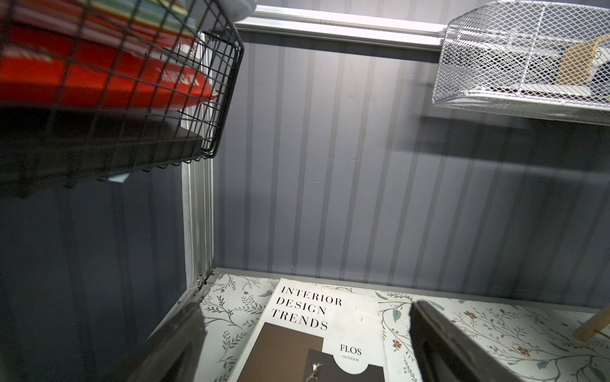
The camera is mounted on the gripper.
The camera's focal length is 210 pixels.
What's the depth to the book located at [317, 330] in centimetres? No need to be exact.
approx. 29 centimeters
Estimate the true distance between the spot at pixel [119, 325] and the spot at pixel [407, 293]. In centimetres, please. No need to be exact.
approx. 49 centimeters
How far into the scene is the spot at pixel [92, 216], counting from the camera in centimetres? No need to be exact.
approx. 24 centimeters
